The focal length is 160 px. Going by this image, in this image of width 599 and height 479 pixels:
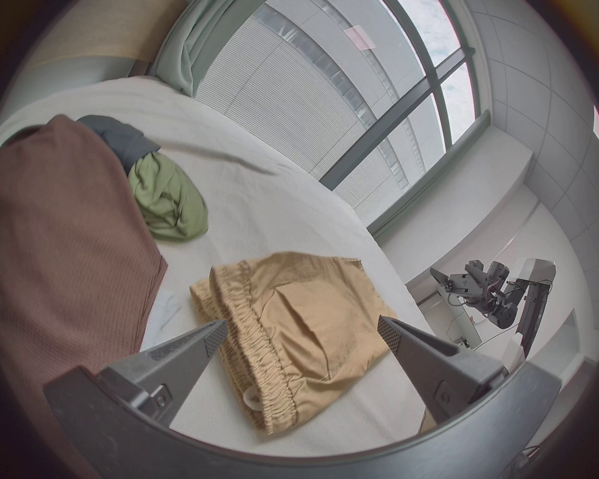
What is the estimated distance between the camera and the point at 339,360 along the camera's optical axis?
0.511 feet

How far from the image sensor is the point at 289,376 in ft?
0.36

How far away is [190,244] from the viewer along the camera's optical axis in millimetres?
175

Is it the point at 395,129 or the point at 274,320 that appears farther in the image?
the point at 395,129

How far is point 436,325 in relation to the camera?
1713 millimetres

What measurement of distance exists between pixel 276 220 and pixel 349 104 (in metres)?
1.28

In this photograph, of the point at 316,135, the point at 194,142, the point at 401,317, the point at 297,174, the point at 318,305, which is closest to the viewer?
the point at 318,305

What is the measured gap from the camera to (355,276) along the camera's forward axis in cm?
42.3

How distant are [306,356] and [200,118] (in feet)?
2.50

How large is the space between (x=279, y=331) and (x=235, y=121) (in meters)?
1.18

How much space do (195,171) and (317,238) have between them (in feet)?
1.09

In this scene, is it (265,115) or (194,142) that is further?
(265,115)

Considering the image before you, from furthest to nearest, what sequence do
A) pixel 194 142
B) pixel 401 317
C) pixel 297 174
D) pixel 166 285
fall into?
pixel 297 174 > pixel 401 317 > pixel 194 142 > pixel 166 285

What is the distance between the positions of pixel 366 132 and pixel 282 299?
159.4 centimetres

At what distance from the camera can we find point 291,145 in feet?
3.69

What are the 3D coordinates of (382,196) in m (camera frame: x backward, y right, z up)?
(-1.770, 1.001, 0.524)

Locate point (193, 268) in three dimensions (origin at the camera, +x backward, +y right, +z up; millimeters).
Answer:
(-162, -119, -33)

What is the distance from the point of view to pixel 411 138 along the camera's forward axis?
128.6cm

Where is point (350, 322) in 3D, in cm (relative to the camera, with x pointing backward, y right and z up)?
(-24.3, 8.5, -13.7)

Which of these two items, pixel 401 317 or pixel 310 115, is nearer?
pixel 401 317

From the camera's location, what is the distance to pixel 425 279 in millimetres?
1876

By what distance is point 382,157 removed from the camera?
4.532ft

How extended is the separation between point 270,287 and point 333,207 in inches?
31.64
